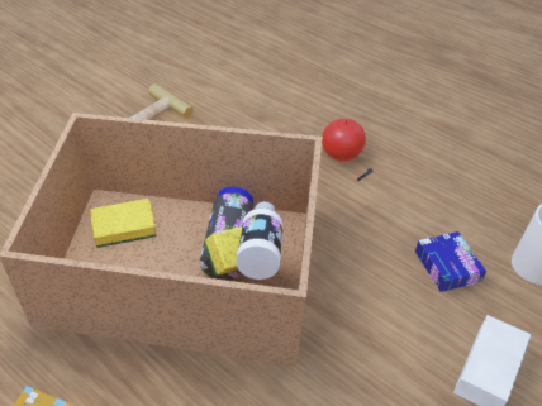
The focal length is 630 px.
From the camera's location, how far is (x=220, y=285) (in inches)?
30.43

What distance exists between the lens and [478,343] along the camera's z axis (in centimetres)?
88.6

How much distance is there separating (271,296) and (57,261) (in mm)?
279

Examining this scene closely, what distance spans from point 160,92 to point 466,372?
2.560ft

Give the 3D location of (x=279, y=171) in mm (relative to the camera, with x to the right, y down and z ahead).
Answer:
(12, -51, 1023)

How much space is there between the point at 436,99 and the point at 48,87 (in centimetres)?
81.0

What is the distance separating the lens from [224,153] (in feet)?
3.307

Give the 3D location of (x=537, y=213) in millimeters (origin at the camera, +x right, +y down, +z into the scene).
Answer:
(386, 15, 964)

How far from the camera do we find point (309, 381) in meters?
0.876

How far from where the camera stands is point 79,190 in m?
1.033

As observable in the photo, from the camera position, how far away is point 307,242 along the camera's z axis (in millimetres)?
827

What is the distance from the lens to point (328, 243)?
104.9 cm

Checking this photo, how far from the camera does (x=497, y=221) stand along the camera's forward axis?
1.098 metres

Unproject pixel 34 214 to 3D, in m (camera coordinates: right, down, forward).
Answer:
(-0.336, 0.016, 0.865)

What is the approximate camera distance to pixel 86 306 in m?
0.849

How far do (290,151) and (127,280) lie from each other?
343mm
